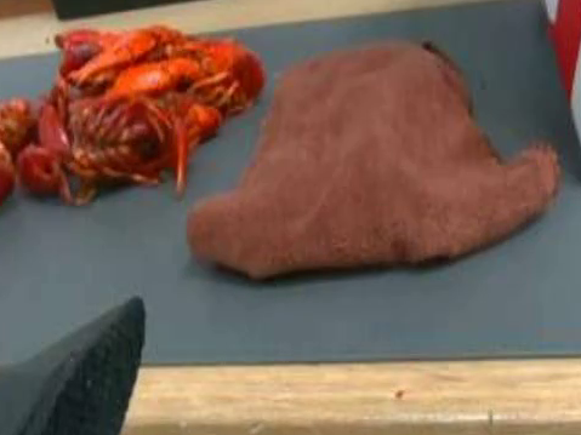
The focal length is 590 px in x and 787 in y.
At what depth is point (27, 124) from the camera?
393 mm

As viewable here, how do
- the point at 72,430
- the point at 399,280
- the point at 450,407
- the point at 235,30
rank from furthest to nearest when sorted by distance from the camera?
the point at 235,30 → the point at 399,280 → the point at 450,407 → the point at 72,430

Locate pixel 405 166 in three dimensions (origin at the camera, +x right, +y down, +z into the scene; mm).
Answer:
(49, -16, 253)

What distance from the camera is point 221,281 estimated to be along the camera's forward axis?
0.848ft

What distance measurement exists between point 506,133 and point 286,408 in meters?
0.204

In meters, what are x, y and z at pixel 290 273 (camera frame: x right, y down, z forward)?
(0.000, 0.019, 0.254)

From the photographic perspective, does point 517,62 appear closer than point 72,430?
No

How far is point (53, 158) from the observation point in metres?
0.336

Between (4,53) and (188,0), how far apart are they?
216mm

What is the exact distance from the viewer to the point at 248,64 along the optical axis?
41.5 cm

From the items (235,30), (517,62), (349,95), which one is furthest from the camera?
(235,30)

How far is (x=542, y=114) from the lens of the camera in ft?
1.145

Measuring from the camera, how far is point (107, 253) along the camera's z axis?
0.292 meters

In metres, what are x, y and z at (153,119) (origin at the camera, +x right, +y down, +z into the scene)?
(-0.073, -0.038, 0.332)

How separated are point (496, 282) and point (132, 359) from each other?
16.1 centimetres

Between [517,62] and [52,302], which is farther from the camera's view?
[517,62]

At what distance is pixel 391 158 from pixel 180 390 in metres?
0.113

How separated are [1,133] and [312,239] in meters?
0.232

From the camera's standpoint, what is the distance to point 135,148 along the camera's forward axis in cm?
33.6

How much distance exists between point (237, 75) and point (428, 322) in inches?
9.25

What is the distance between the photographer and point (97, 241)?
0.996 ft

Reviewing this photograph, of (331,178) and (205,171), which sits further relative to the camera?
(205,171)

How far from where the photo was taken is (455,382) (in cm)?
19.4
